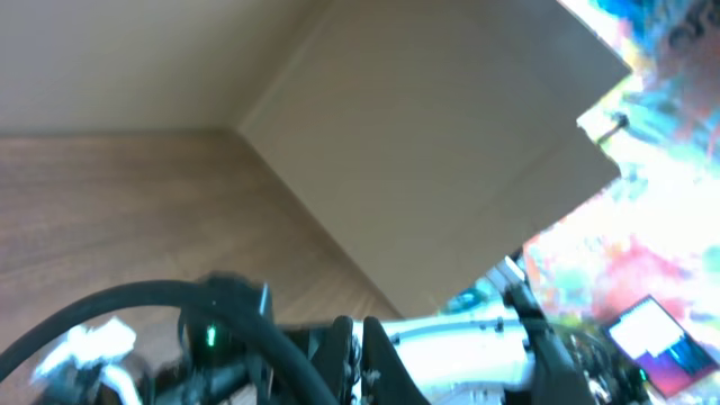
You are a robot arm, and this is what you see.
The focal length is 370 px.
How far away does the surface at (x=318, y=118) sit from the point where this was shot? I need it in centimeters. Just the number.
98.1
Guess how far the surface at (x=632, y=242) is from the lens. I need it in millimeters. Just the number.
2098
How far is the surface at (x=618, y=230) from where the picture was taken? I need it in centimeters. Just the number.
211.0
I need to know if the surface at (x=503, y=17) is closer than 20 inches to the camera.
no
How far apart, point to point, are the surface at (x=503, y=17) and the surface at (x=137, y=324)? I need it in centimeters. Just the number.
89.5
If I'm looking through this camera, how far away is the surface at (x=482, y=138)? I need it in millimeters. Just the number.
862
